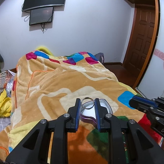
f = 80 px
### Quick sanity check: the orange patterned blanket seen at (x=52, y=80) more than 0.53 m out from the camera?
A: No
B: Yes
A

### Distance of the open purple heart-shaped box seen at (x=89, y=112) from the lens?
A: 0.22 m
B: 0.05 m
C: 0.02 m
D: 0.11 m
A

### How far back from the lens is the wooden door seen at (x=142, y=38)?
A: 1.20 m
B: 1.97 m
A

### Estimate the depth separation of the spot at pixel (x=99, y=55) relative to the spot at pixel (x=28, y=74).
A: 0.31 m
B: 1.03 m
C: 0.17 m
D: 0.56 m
B

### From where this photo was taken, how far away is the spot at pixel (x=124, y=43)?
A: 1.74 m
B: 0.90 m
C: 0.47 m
A

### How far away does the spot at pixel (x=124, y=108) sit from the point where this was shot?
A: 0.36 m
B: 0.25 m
B

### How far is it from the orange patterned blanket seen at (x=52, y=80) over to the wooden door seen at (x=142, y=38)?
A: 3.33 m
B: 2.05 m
B

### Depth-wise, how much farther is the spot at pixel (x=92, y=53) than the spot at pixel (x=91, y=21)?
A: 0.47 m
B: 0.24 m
A

